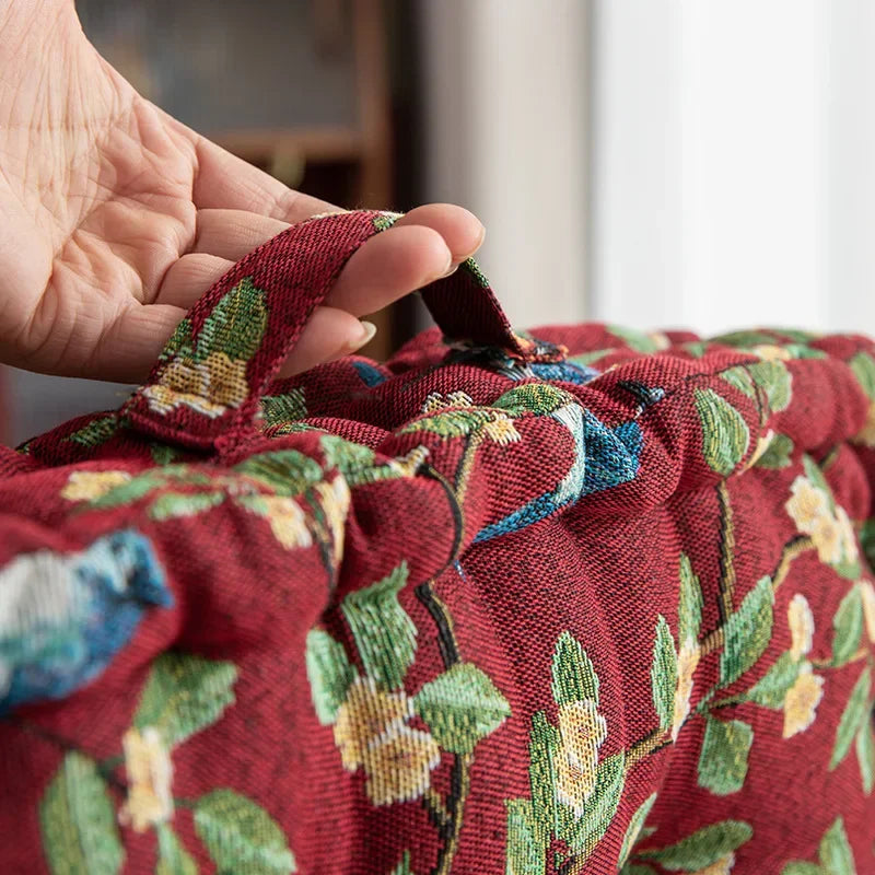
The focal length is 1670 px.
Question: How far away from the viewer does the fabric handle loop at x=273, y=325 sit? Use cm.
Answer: 46.0 centimeters

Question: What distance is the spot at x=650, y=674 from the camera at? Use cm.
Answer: 47.9 centimeters

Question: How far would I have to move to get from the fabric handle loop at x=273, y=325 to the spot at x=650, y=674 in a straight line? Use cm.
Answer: 14.6 centimeters

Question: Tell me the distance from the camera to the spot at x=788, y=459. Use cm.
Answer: 56.4 centimeters

